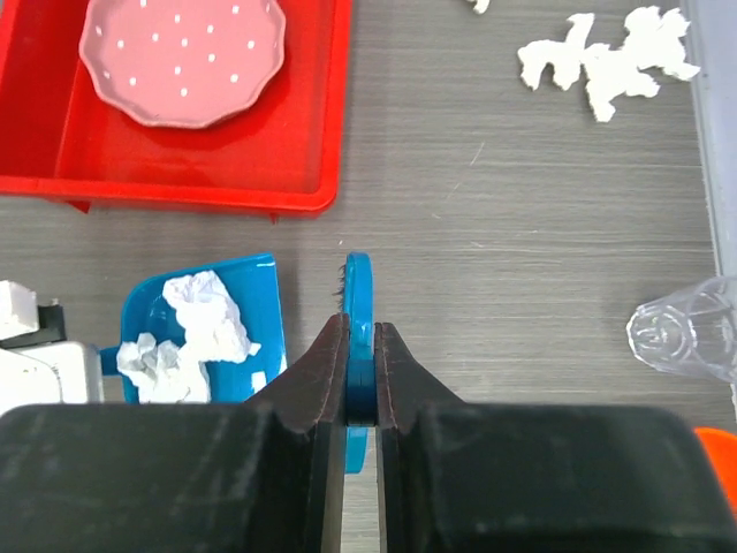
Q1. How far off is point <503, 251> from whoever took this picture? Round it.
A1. about 0.43 meters

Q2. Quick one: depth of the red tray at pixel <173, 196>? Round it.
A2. about 0.35 meters

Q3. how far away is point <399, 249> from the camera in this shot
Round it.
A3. about 0.43 meters

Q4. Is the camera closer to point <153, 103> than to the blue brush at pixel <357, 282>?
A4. no

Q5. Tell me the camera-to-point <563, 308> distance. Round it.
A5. about 0.43 meters

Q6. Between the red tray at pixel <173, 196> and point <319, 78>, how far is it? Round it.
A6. about 0.20 meters

